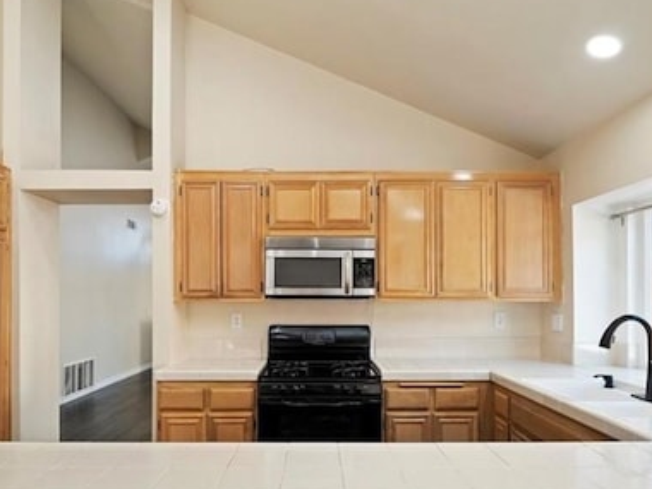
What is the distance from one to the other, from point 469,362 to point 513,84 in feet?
5.60

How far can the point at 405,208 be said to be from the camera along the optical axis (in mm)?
3300

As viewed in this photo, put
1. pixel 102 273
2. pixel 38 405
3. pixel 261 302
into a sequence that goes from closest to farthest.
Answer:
pixel 38 405, pixel 261 302, pixel 102 273

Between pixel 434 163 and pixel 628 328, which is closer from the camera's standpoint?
pixel 628 328

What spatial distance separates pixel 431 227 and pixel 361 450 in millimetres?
2164

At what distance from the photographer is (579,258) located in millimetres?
3175

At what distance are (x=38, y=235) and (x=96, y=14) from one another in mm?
2012

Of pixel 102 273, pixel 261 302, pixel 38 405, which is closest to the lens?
pixel 38 405

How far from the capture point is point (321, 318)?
3.50 metres

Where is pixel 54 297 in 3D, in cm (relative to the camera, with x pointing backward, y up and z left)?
(-319, -35, 174)

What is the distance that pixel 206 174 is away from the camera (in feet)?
10.5

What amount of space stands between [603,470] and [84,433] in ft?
13.8

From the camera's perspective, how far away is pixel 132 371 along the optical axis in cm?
688

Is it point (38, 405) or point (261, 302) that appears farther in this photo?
point (261, 302)

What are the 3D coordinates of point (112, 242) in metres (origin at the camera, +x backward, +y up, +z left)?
(-6.40, 0.00, 2.72)

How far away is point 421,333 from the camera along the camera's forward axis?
354cm

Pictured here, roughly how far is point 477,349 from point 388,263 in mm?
959

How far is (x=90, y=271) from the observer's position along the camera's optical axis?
5.70m

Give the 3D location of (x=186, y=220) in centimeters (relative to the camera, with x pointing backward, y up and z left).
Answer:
(-320, 14, 88)

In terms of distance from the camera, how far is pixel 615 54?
2.29m

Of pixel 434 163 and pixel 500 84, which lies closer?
pixel 500 84

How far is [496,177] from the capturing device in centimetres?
333

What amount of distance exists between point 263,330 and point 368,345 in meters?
0.74
